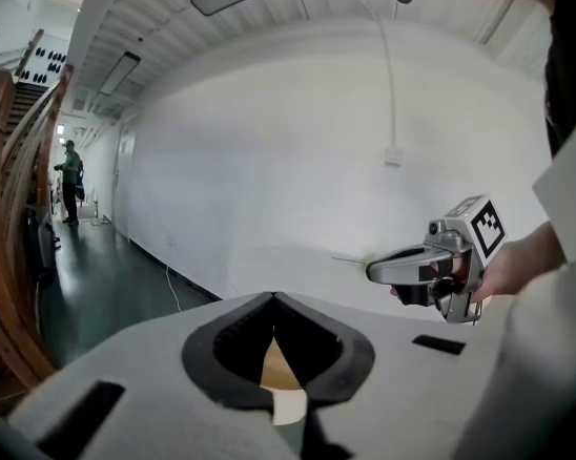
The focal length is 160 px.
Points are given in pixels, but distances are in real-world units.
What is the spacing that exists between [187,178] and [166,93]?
4.317 ft

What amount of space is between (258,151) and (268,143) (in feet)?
0.301

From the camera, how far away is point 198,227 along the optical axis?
4.047ft

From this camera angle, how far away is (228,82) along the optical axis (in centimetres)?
94.5

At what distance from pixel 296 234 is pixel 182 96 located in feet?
6.077

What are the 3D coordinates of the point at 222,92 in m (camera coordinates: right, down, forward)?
(-0.533, -1.154, 0.978)

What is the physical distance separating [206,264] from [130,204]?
1759mm

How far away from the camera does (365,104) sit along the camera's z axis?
732mm

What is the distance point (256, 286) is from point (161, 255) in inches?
50.83

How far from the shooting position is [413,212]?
763mm

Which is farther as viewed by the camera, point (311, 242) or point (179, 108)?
point (179, 108)

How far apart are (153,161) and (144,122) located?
809mm

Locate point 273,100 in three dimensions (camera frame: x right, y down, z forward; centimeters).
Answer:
(-8.0, -88.9, 87.9)

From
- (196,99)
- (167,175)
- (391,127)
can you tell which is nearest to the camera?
(391,127)

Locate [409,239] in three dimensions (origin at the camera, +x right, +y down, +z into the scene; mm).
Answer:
(681, 67, 789)

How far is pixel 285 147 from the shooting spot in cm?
91.4

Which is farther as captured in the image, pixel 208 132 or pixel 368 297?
pixel 208 132

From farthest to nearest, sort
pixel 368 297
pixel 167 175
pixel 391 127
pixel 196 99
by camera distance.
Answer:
pixel 167 175
pixel 196 99
pixel 368 297
pixel 391 127

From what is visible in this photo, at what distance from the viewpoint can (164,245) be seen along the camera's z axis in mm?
1451

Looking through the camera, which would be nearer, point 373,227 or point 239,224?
point 373,227

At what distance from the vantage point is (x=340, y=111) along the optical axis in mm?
783

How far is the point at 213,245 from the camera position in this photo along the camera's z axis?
1202 mm

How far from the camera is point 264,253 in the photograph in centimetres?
106.6
